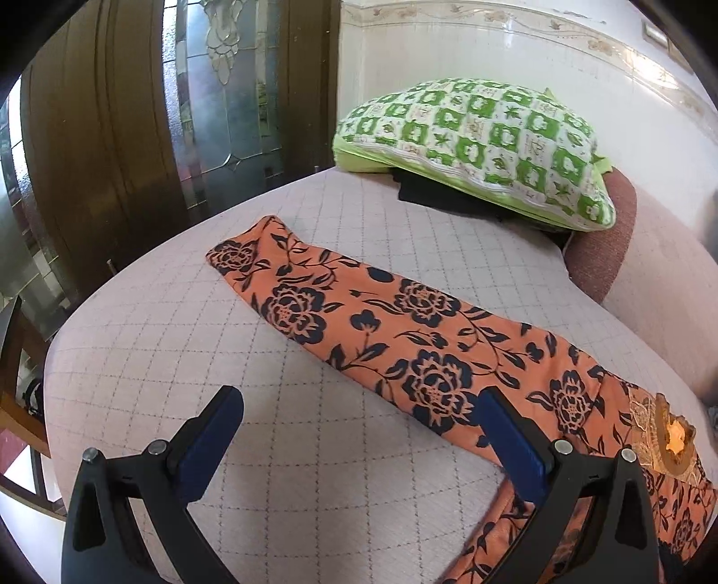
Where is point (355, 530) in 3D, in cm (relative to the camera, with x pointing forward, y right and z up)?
(13.3, -0.1, -14.0)

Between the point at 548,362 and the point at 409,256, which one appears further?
the point at 409,256

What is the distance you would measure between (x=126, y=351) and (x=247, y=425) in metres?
0.159

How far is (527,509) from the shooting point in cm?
13.0

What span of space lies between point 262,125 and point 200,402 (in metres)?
0.742

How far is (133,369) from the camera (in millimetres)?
192

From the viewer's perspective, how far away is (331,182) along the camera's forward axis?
0.439 meters

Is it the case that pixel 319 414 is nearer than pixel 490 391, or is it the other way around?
pixel 490 391

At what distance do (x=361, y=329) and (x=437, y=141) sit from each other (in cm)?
28.2

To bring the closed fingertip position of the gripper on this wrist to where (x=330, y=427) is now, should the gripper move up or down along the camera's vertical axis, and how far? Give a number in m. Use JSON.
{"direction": "down", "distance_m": 0.048}

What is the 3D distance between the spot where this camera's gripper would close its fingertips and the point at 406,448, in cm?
8.1

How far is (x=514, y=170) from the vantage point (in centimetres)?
26.9

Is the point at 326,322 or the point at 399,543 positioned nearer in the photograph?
the point at 399,543

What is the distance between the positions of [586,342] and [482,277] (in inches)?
6.07

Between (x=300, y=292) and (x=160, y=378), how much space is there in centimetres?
15.7

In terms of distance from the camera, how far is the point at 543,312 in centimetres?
26.1

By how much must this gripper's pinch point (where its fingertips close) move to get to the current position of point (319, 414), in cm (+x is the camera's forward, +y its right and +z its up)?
(5.6, -2.7, -4.1)

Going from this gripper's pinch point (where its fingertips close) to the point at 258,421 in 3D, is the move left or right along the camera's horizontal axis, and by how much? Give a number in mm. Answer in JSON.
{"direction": "left", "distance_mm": 72}

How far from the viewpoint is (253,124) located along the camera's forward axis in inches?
23.28

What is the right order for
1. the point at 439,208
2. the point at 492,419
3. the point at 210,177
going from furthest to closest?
1. the point at 210,177
2. the point at 439,208
3. the point at 492,419

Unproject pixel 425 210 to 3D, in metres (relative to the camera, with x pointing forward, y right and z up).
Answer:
(0.385, 0.101, 0.146)

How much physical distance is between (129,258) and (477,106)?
82.6 centimetres

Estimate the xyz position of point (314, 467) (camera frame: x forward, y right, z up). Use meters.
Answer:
(0.161, -0.029, -0.106)

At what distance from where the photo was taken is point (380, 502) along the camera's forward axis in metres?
0.146

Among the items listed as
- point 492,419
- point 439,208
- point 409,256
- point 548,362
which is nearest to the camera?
point 492,419

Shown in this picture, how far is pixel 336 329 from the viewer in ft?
0.765

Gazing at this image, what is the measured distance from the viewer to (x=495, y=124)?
0.251 m
